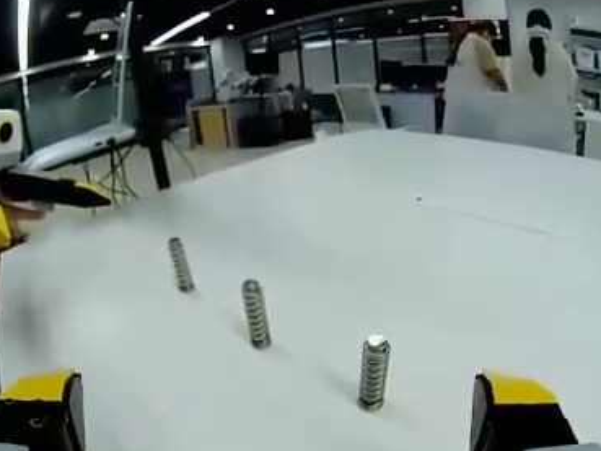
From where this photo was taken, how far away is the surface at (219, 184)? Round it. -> Depth: 72cm.
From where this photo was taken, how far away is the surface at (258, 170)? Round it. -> Depth: 81cm.
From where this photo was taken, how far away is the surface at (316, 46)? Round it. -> Depth: 554cm.
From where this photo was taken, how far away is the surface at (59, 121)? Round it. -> Depth: 420cm.
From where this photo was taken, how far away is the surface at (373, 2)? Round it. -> Depth: 479cm.
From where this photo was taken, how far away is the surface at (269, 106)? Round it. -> Depth: 515cm.
